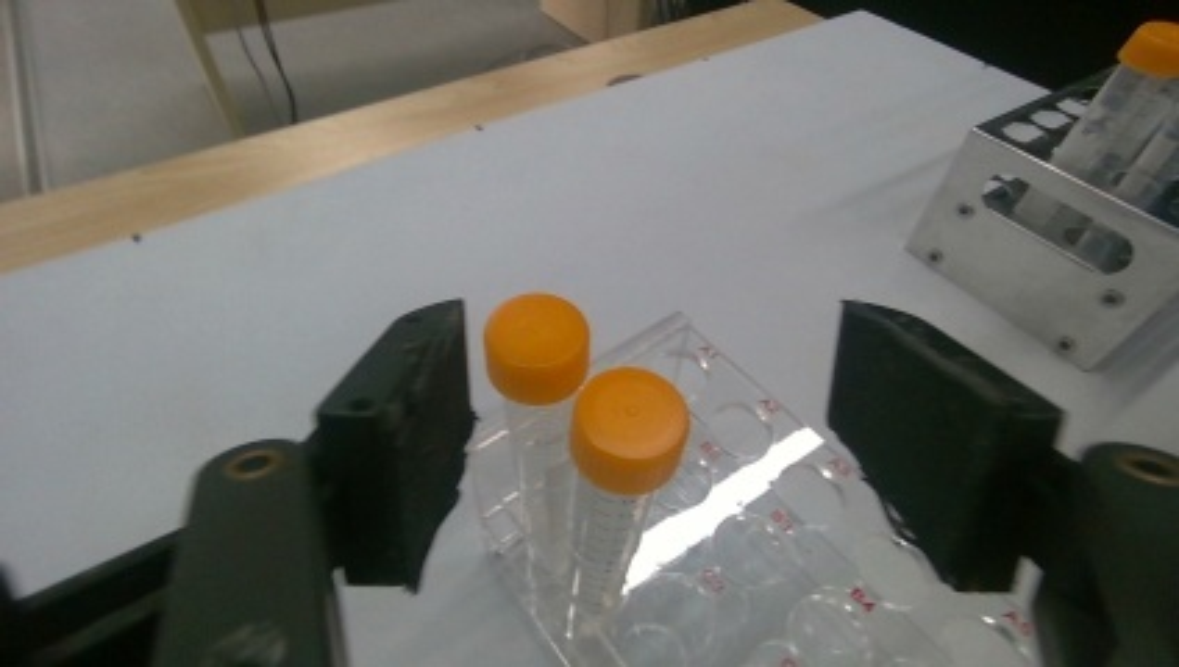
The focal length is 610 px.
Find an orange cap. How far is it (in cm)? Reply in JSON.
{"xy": [627, 432], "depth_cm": 10.2}
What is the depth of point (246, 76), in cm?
160.6
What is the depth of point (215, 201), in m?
0.360
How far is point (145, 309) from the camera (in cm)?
27.5
